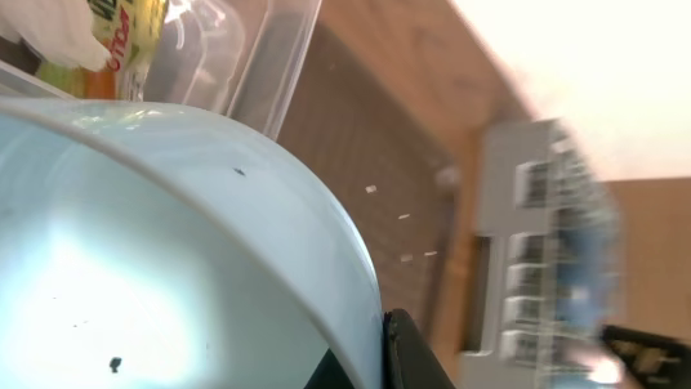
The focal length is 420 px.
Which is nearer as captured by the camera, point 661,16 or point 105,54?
point 105,54

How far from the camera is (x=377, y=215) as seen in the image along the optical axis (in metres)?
0.402

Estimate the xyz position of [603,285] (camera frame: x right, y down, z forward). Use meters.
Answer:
(0.464, 0.164, 0.722)

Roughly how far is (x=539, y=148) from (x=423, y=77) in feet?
0.637

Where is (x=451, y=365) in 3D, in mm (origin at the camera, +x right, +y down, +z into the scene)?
(131, 209, 510)

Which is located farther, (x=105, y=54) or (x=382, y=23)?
(x=382, y=23)

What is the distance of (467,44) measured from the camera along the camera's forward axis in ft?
1.859

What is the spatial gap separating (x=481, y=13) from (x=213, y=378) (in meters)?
0.564

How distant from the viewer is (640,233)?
90.1 centimetres

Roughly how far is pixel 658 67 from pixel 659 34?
8.1 centimetres

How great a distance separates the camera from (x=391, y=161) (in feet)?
1.380

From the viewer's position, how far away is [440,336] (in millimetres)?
491

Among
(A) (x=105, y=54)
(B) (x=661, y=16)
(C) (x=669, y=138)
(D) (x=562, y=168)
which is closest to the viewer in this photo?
(A) (x=105, y=54)

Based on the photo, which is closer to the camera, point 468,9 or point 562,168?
point 468,9

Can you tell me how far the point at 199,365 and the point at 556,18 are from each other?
0.589 metres

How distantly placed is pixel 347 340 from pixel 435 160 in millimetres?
436

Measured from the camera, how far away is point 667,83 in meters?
0.606

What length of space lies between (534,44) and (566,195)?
241 mm

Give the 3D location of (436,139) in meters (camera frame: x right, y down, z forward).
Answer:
(0.108, -0.065, 0.489)

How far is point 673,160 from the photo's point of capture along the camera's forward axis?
83.1 centimetres

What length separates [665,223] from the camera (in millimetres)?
874

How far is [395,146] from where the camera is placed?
42.7cm

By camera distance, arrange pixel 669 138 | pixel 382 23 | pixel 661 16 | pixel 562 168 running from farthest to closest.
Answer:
pixel 669 138 > pixel 562 168 > pixel 661 16 > pixel 382 23
